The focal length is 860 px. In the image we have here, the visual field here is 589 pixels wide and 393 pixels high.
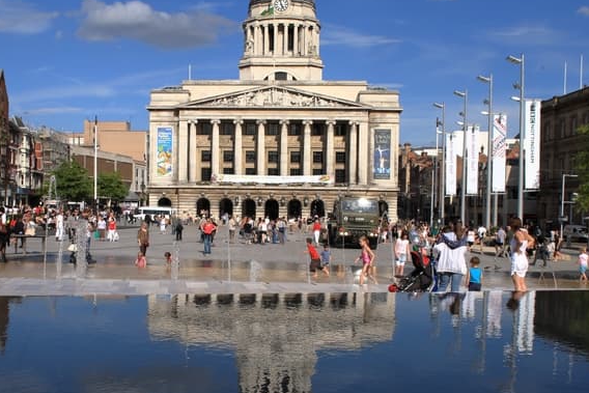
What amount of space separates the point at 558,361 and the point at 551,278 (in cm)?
1878

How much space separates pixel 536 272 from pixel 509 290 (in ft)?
38.1

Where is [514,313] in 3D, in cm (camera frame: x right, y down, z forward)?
(416, 223, 1637)

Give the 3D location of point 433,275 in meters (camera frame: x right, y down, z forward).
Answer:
(3.37, 1.92, 20.89)

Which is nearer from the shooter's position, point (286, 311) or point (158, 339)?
point (158, 339)

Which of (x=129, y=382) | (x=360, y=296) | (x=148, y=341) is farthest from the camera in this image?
(x=360, y=296)

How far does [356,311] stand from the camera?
16157 mm

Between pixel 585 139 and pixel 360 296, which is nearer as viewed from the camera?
pixel 360 296

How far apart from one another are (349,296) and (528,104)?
25.8m

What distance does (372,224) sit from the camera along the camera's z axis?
184ft

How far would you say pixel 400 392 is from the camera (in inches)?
351

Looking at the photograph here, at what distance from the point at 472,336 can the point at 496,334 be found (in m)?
0.54

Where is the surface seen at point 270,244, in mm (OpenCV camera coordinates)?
(-1600, 3127, 55796)

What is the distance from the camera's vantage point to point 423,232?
4206 cm

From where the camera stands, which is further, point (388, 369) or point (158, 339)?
point (158, 339)

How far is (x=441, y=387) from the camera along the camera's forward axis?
30.4 ft

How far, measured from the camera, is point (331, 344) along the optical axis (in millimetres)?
11927

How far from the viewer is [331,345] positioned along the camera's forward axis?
11841 millimetres

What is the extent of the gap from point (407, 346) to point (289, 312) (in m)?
4.16

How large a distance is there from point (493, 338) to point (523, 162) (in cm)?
3032

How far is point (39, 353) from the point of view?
35.5ft

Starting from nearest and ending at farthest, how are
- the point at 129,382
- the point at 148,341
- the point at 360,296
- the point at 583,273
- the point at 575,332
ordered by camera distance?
the point at 129,382
the point at 148,341
the point at 575,332
the point at 360,296
the point at 583,273

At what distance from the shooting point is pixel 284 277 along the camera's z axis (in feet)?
82.5
